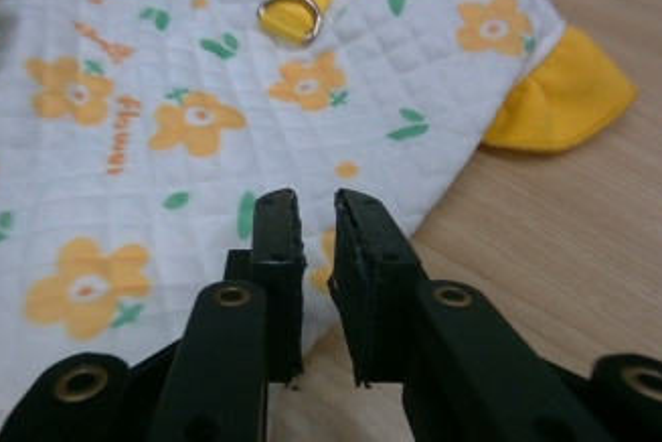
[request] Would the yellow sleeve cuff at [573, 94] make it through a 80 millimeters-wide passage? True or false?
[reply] True.
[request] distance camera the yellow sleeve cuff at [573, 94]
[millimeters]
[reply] Around 151 millimeters.
